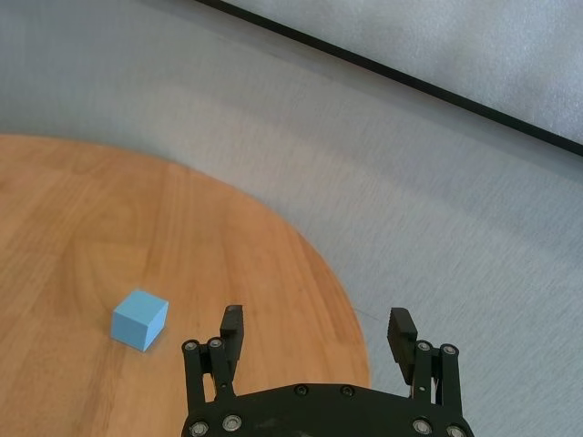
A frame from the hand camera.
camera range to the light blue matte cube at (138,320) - 26.8cm.
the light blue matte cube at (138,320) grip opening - 4.1cm.
